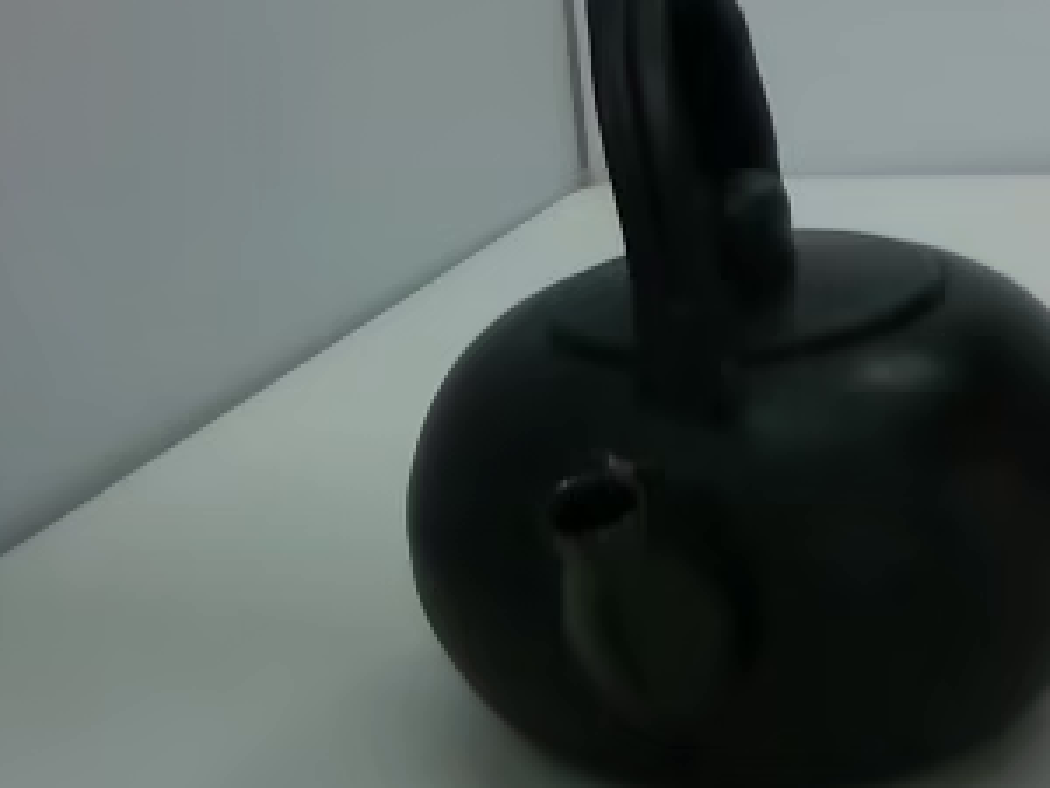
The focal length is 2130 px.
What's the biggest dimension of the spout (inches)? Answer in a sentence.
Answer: It measures roughly 1.8 inches.
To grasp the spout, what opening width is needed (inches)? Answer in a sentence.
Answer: That'd be about 1.0 inches.
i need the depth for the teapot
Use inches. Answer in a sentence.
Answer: I'd estimate 13.5 inches.
